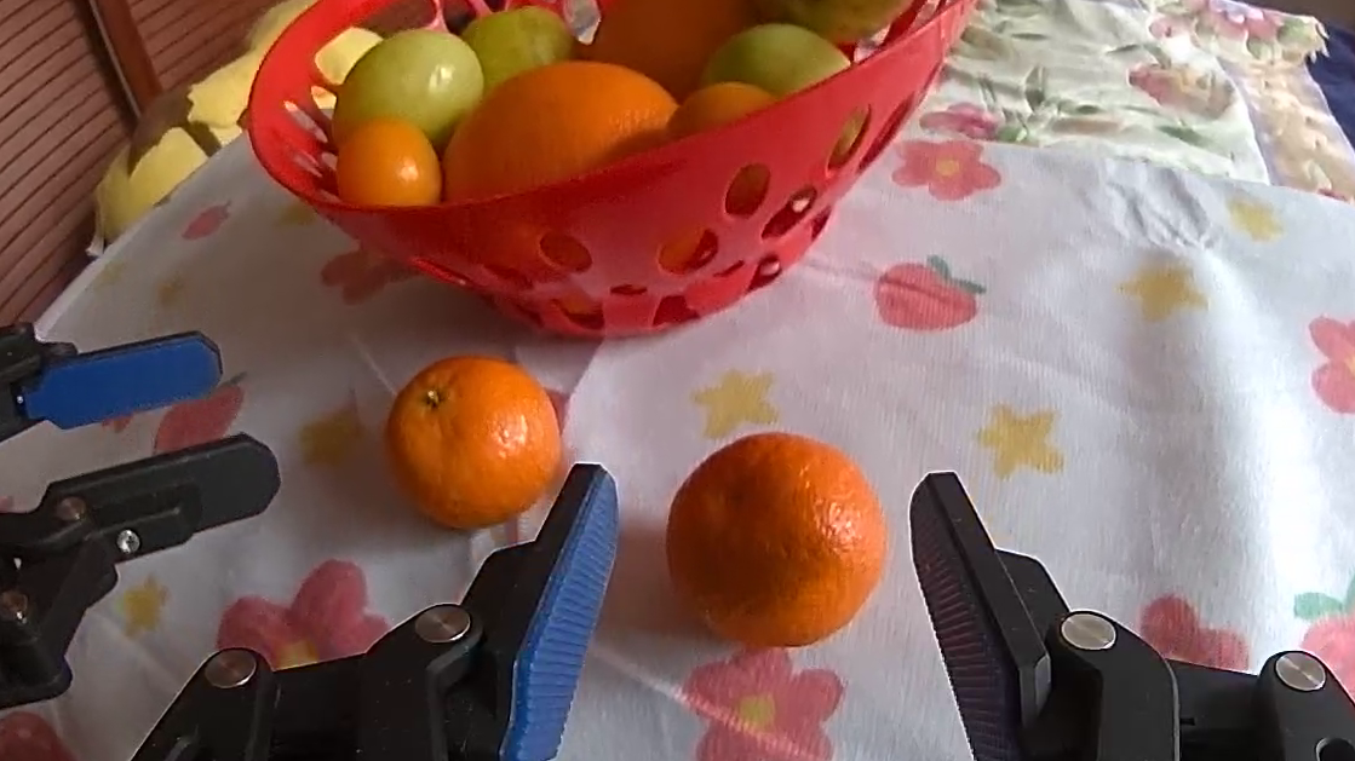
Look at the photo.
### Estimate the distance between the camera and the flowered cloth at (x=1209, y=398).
0.187 metres

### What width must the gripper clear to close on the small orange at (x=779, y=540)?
0.044 metres

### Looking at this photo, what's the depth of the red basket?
0.165 metres

